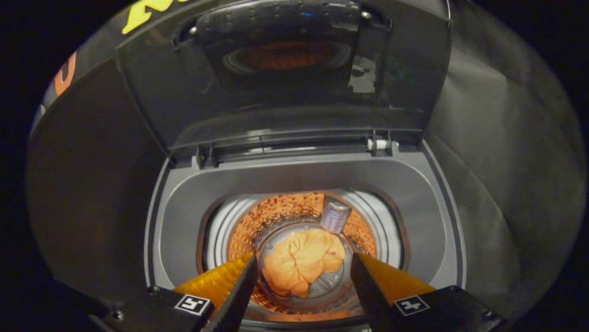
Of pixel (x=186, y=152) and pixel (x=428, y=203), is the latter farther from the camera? no
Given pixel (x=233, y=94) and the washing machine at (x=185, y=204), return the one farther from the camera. the washing machine at (x=185, y=204)
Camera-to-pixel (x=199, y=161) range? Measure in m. ~0.225 metres
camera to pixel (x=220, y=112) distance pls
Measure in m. ~0.197 metres
